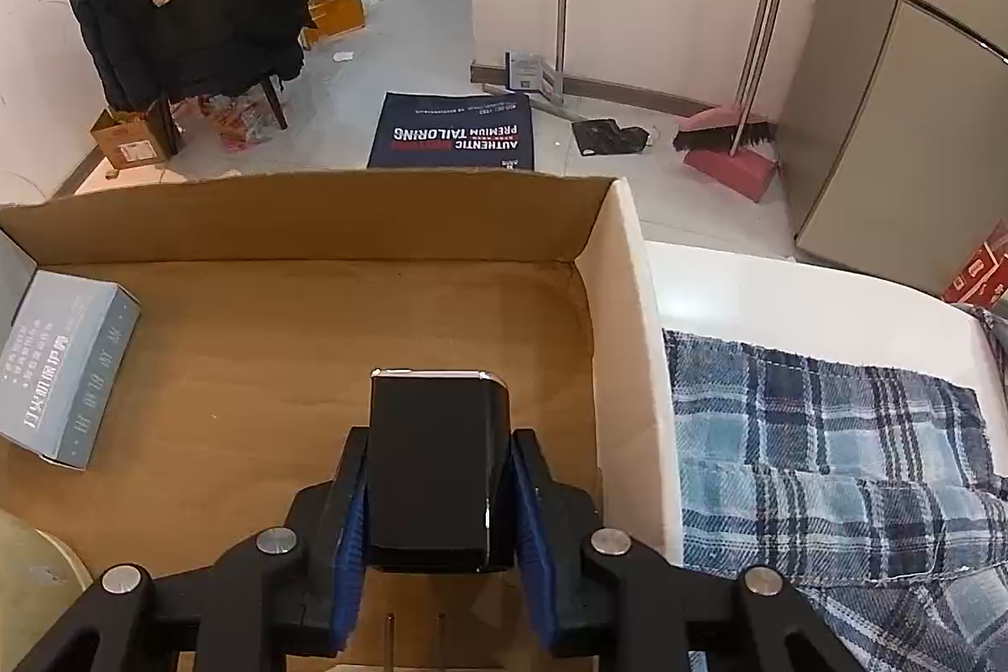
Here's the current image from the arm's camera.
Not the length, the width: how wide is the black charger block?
Approximately 0.030 metres.

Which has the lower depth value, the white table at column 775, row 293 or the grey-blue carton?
The grey-blue carton.

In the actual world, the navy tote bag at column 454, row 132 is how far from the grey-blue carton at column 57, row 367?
Approximately 1.335 metres.

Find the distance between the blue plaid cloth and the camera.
Approximately 0.123 metres.

